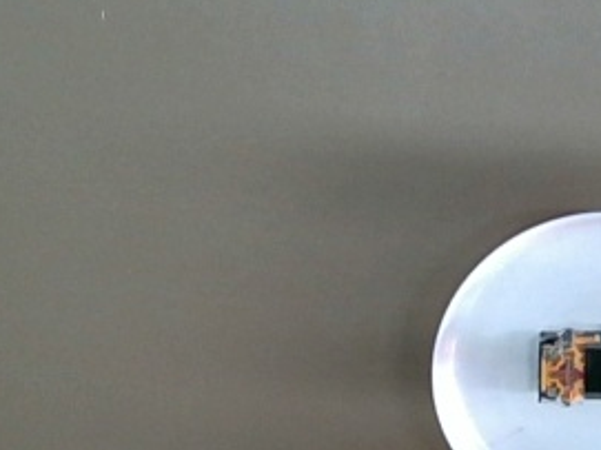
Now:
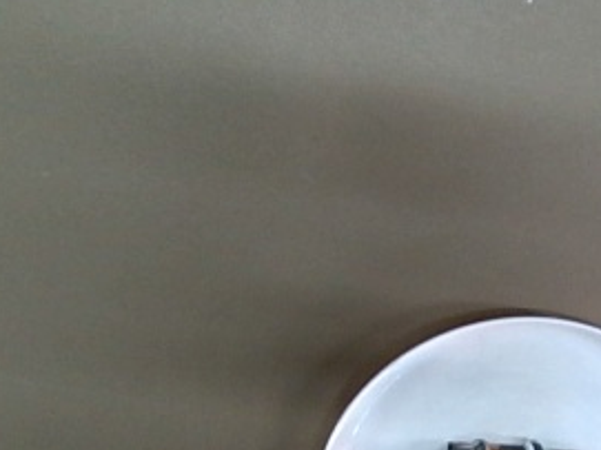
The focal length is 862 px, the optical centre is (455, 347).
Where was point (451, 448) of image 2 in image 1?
[542, 336]
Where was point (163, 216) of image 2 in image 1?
[300, 161]
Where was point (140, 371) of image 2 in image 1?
[292, 287]
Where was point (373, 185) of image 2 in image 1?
[459, 119]
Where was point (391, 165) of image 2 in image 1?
[471, 101]
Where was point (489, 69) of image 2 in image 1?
[542, 14]
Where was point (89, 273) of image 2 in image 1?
[250, 212]
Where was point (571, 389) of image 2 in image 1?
out of view
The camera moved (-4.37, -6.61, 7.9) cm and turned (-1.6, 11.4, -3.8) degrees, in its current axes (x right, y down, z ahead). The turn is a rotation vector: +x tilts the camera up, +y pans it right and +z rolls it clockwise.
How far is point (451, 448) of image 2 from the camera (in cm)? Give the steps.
In image 1: (542, 336)
Lens distortion: small
Without the rotation = (542, 336) rotated by (1.6, -11.4, 3.8) degrees = (371, 312)
Shift in y = 312 - 448 = -136 px
Pixels from centre = 312 - 347 = -35 px
Depth = (focal length * move down - pixels from centre * move ahead) / shift = (862 * (-6.61) - (-35) * 7.9) / (-136) = (-5697.82 - (-276.5)) / (-136) = -5421.32 / (-136) = 39.9 cm
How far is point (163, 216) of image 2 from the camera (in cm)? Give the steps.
In image 1: (300, 161)
Lens distortion: small
Without the rotation = (300, 161) rotated by (1.6, -11.4, 3.8) degrees = (127, 108)
Shift in y = 108 - 216 = -108 px
Pixels from centre = 108 - 347 = -239 px
Depth = (focal length * move down - pixels from centre * move ahead) / shift = (862 * (-6.61) - (-239) * 7.9) / (-108) = (-5697.82 - (-1888.1)) / (-108) = -3809.72 / (-108) = 35.3 cm
